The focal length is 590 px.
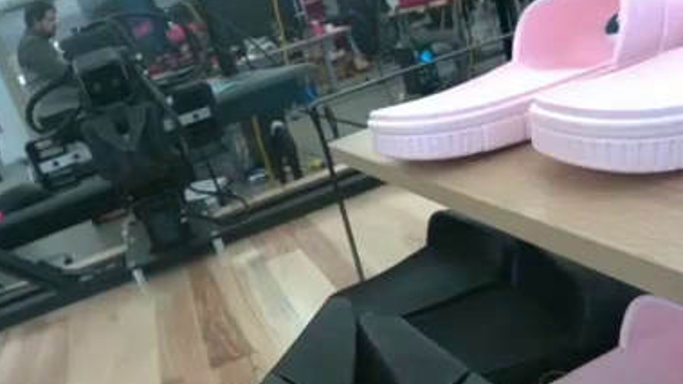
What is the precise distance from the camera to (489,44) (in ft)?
17.81

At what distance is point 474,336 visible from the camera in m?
0.38

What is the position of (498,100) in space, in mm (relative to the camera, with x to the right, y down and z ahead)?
(80, -47, 310)

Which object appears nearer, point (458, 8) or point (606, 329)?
point (606, 329)

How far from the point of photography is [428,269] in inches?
18.90

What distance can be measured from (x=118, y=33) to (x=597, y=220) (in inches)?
21.14

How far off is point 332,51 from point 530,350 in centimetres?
443.1

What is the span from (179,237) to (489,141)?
1.711 feet

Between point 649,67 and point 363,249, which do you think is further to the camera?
point 363,249

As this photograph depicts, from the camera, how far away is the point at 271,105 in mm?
1231

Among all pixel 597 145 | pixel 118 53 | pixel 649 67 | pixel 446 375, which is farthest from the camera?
pixel 118 53

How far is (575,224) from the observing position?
229 millimetres

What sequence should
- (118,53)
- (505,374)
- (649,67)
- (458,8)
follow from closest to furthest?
(649,67) < (505,374) < (118,53) < (458,8)

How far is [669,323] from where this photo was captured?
300mm

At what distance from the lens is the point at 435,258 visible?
494 millimetres

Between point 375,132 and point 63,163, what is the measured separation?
0.37m

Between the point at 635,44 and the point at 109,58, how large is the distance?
0.45 metres

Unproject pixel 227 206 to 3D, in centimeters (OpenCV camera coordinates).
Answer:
(-16.7, 2.1, 84.2)

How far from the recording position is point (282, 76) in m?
1.23

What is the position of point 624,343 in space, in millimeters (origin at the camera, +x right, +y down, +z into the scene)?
(148, 80, 315)

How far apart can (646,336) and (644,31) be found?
0.16 metres

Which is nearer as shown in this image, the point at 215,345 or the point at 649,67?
the point at 649,67

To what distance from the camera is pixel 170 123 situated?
1.955 ft
